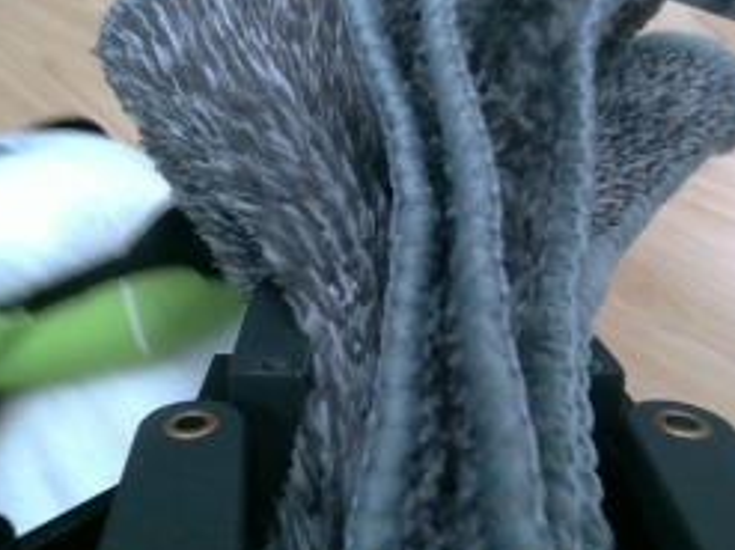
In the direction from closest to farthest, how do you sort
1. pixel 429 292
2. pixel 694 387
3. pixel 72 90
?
pixel 429 292, pixel 694 387, pixel 72 90

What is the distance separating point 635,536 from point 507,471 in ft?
0.059

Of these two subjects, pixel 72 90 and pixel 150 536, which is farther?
pixel 72 90

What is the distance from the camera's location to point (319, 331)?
0.085 metres

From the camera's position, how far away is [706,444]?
2.74 inches

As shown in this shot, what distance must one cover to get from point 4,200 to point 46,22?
0.295 metres

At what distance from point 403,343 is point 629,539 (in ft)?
0.100

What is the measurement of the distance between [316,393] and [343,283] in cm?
1.5

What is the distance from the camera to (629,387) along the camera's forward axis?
237mm

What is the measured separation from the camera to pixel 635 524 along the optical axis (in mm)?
67

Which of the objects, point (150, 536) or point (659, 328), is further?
point (659, 328)

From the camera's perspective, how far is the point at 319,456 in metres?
0.076

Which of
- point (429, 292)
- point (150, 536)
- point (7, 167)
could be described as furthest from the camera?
point (7, 167)

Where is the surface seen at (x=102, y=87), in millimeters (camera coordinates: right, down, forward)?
(-149, -106, 360)

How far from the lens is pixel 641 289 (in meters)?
0.261

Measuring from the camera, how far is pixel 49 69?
37.3 centimetres

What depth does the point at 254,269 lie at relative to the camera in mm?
100

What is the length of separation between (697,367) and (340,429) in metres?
0.206

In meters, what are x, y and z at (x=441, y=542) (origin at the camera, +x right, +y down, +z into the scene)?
(0.007, 0.025, 0.061)

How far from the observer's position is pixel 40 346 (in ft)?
0.468

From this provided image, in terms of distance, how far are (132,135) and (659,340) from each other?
0.267 meters

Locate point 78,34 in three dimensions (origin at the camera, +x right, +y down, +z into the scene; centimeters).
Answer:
(-17.8, -14.9, 39.2)

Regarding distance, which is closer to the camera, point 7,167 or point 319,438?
point 319,438
